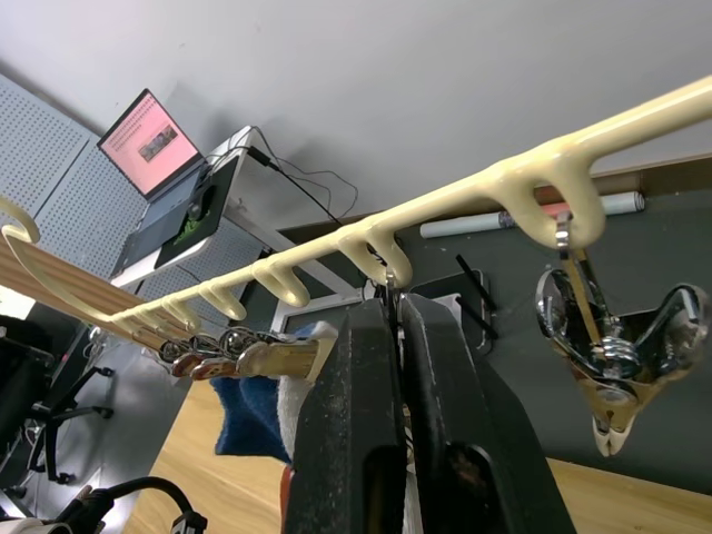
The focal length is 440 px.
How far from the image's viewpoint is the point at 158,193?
1306 millimetres

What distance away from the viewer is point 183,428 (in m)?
0.599

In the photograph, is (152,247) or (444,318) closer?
(444,318)

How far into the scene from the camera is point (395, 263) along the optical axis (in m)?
0.097

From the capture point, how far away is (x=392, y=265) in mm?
97

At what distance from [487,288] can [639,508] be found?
2.974 feet

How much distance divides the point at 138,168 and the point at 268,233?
1.572 feet

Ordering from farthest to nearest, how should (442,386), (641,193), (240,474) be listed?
(641,193)
(240,474)
(442,386)

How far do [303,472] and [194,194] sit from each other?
1.158 meters

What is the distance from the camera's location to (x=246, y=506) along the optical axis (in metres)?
0.441

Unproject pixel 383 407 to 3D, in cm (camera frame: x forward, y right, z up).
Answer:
(6.2, 0.4, -2.0)

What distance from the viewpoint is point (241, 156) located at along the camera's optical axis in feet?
3.483

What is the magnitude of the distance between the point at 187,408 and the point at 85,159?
1304 millimetres

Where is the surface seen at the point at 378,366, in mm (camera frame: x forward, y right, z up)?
(69, 4, -16)

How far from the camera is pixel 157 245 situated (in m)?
1.126

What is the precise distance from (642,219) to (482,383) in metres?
1.156

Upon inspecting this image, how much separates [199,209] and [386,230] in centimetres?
100.8

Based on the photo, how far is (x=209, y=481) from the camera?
499mm

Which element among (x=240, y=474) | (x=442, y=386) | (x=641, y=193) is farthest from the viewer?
(x=641, y=193)

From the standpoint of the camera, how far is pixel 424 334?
3.08 inches

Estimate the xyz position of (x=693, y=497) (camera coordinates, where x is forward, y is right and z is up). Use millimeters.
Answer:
(232, 182, -126)

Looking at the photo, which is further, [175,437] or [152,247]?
[152,247]
